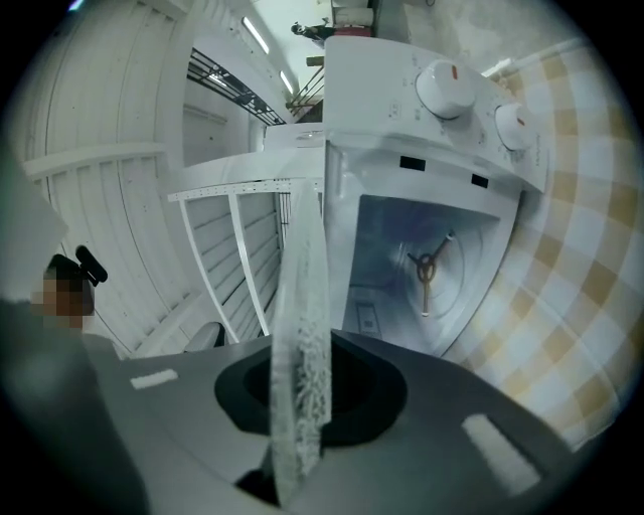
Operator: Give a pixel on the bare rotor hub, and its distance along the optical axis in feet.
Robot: [426, 267], 0.9 ft
